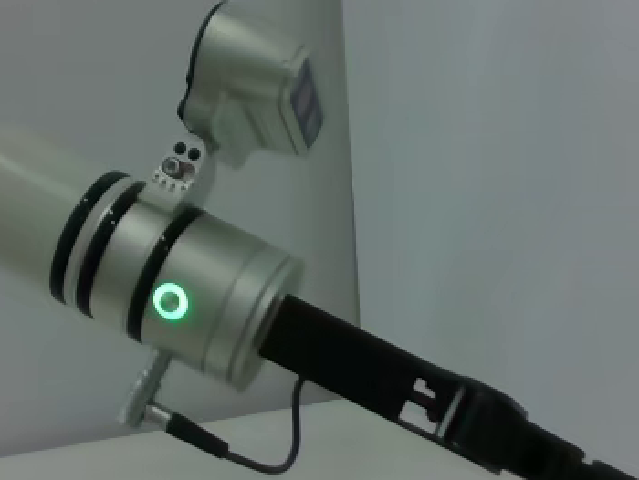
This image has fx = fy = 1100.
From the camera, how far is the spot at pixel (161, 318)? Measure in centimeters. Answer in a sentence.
The depth is 42 centimetres.

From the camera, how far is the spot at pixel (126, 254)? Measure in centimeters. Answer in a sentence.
The depth is 42 centimetres.

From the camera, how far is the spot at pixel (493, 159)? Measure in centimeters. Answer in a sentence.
The depth is 84 centimetres.

